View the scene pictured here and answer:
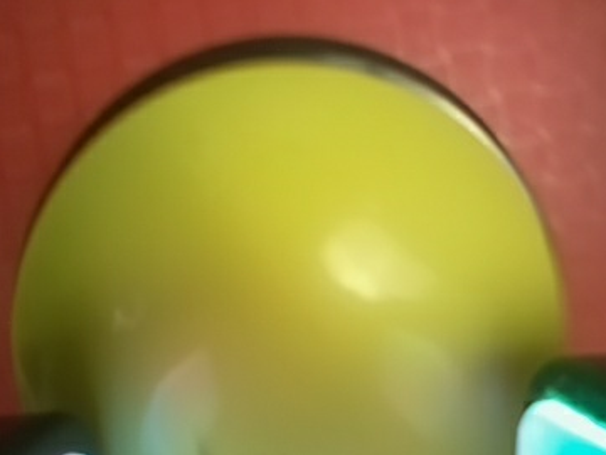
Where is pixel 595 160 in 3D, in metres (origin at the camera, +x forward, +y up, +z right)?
(0.101, 0.012, 0.054)

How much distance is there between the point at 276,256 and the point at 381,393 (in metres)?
0.022

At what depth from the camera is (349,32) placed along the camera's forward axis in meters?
0.098

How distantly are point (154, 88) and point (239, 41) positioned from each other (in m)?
0.017

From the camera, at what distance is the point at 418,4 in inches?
3.86

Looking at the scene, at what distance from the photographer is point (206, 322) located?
0.068 m

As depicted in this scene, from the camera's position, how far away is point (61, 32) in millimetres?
97

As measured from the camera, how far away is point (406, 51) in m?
0.098

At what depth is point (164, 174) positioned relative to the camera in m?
0.068

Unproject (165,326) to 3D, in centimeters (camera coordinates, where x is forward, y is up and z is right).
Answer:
(6.8, -1.2, -1.7)

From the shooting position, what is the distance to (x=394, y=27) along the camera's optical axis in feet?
0.322

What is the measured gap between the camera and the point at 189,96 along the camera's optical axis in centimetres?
6.7

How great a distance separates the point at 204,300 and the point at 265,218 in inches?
0.49

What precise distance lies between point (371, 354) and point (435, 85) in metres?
0.053

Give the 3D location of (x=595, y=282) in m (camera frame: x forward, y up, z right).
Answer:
(0.102, -0.010, 0.055)

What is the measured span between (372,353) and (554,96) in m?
0.063

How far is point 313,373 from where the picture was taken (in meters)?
0.068

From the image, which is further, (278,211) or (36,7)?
(36,7)

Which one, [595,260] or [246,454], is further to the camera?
[595,260]

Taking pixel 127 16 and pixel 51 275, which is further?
pixel 127 16
